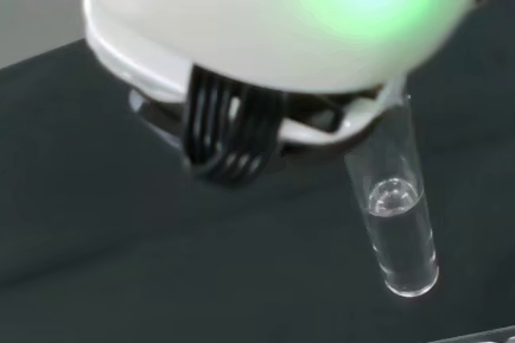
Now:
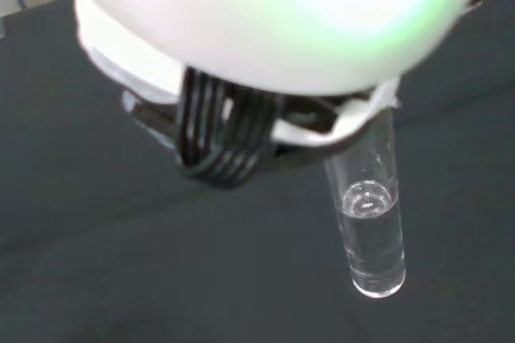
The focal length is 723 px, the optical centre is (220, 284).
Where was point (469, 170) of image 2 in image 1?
out of view
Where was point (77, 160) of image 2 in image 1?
[498, 64]
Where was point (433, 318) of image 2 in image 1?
out of view
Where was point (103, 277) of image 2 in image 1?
out of view
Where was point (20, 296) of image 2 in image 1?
[452, 201]
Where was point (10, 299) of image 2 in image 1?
[441, 204]
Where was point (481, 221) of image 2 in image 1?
out of view
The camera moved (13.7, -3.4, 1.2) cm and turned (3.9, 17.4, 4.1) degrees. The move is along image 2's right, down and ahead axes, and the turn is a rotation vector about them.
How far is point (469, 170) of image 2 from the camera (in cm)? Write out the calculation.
Same point in image 1: out of view, so can't triangulate
Depth ≈ 50.8 cm
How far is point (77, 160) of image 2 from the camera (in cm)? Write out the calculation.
Same point in image 1: (498, 64)
Lens distortion: small
Corrected for the turn = (498, 64) rotated by (-3.9, -17.4, -4.1) degrees = (250, 119)
Disparity in x = 250 - 77 = 173 px
Pixels from centre = 250 - 220 = 30 px
Depth = (focal length * move right - pixels from centre * move ahead) / disparity = (723 * 13.7 - 30 * 1.2) / 173 = (9905.1 - 36) / 173 = 9869.1 / 173 = 57.0 cm
